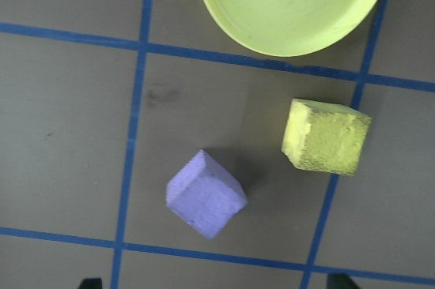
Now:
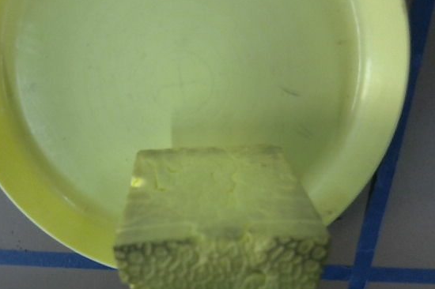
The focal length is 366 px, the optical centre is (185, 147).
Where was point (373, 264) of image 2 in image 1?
[369, 72]
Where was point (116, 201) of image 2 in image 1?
[246, 20]
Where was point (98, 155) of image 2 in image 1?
out of view
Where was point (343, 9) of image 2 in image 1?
out of view
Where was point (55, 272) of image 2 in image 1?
[204, 64]
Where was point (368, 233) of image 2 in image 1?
[368, 52]
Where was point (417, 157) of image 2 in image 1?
[393, 10]
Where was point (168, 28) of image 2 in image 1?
out of view
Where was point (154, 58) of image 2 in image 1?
out of view
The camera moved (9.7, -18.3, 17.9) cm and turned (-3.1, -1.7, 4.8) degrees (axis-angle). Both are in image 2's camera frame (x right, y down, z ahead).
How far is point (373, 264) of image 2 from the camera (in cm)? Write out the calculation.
Same point in image 1: (369, 72)
Lens distortion: small
With the camera's turn undone = (369, 72) rotated by (3.1, 1.7, -4.8) degrees = (377, 34)
Disparity in y = 34 − 264 = -230 px
Pixels from centre = 34 − 147 = -113 px
Depth = (focal length × move down − pixels from centre × move ahead) ÷ disparity = (366 × (-18.3) − (-113) × 17.9) ÷ (-230) = (-6697.8 − (-2022.7)) ÷ (-230) = -4675.1 ÷ (-230) = 20.3 cm
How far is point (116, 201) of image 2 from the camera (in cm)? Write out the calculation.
Same point in image 1: (246, 20)
Lens distortion: small
With the camera's turn undone = (246, 20) rotated by (3.1, 1.7, -4.8) degrees = (247, -9)
Disparity in y = -9 − 201 = -210 px
Pixels from centre = -9 − 147 = -156 px
Depth = (focal length × move down − pixels from centre × move ahead) ÷ disparity = (366 × (-18.3) − (-156) × 17.9) ÷ (-210) = (-6697.8 − (-2792.4)) ÷ (-210) = -3905.4 ÷ (-210) = 18.6 cm
